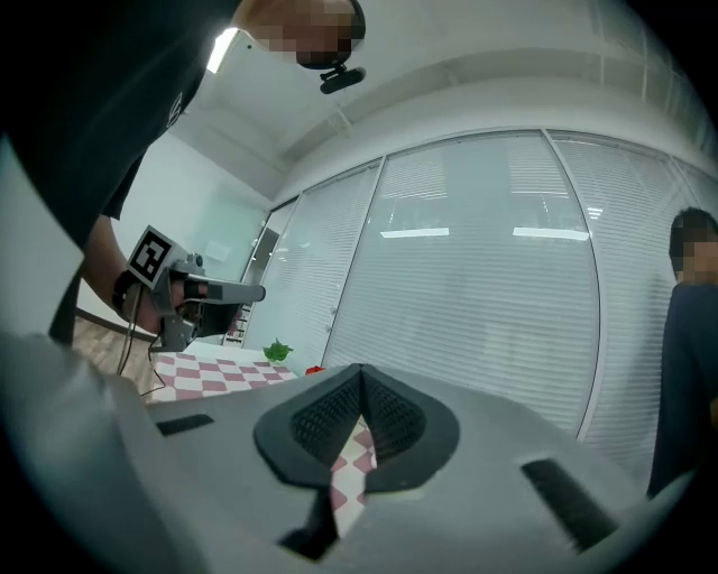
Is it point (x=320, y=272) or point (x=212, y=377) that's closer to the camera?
point (x=212, y=377)
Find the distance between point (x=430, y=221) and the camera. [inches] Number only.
30.0
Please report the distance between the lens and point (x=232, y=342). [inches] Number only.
87.3
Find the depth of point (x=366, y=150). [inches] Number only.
53.1
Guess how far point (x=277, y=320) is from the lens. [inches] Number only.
49.2
